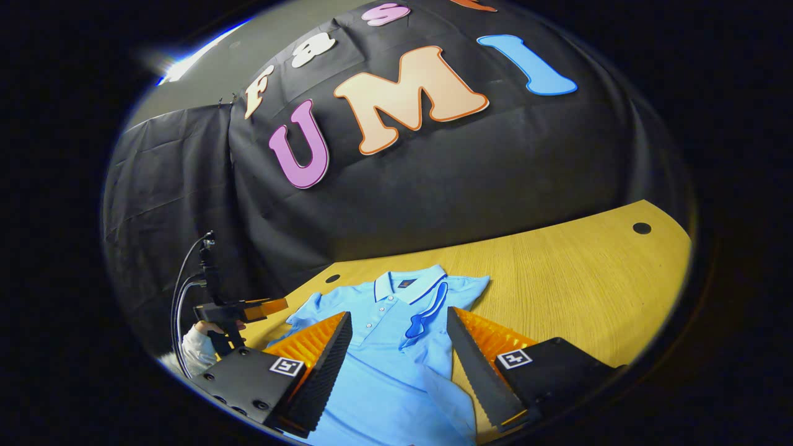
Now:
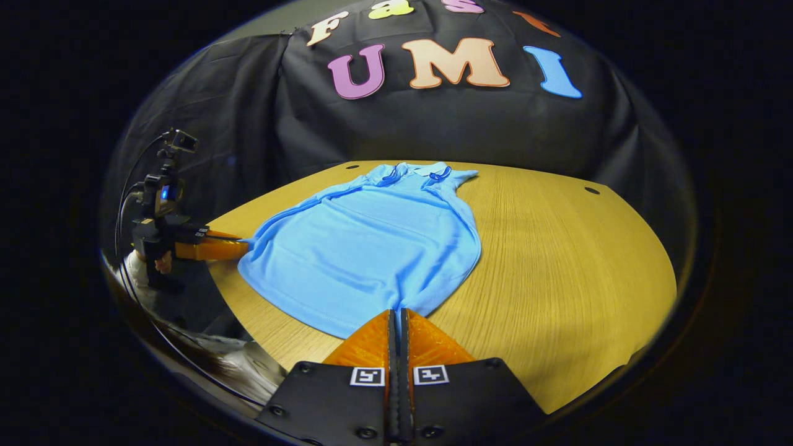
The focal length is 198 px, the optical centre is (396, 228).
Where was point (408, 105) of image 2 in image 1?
[370, 182]
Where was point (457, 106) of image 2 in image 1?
[432, 163]
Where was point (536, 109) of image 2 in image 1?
[537, 128]
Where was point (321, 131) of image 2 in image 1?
[291, 232]
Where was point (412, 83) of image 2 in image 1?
[363, 148]
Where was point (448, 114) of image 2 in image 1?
[425, 181]
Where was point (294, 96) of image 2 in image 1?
[253, 190]
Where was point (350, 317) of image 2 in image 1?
out of view
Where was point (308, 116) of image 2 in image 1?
[273, 215]
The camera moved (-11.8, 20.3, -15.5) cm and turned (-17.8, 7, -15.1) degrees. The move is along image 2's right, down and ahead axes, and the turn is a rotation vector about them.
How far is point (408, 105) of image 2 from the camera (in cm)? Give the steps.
Match in image 1: (370, 182)
Lens distortion: too large to triangulate
Depth by eye ~ 61.4 cm
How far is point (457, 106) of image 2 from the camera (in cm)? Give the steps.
Match in image 1: (432, 163)
Lens distortion: too large to triangulate
Depth by eye ~ 55.3 cm
